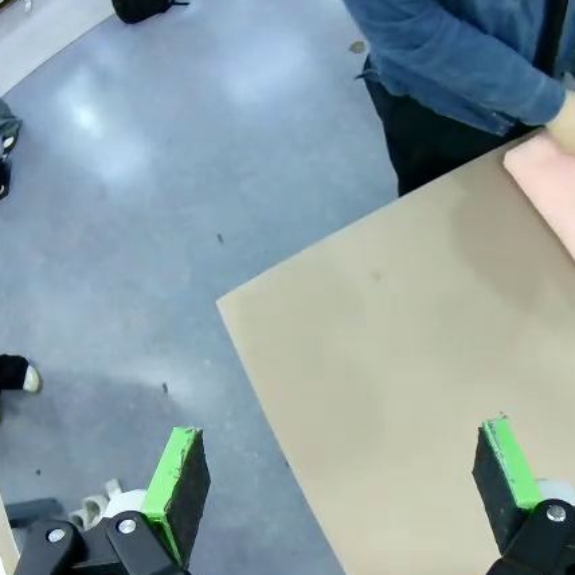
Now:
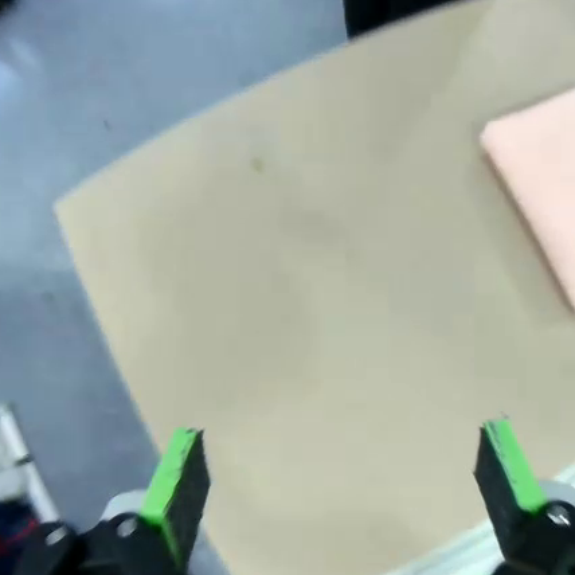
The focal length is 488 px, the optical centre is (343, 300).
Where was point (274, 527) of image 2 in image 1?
[388, 545]
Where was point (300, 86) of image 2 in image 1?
[402, 215]
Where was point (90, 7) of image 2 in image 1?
[193, 130]
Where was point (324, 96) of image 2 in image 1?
[420, 222]
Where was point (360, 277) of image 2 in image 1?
[453, 355]
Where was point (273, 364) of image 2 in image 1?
[390, 420]
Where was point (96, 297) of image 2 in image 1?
[251, 372]
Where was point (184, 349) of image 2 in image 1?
[322, 410]
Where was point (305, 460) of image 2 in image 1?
[414, 491]
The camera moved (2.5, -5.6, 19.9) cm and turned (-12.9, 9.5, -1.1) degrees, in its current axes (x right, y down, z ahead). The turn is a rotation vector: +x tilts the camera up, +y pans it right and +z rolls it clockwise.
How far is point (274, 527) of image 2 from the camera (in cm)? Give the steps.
In image 1: (388, 545)
Lens distortion: too large to triangulate
Estimated depth ≈ 51.3 cm
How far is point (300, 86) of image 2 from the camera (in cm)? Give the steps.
In image 1: (402, 215)
Lens distortion: too large to triangulate
Estimated depth ≈ 56.7 cm
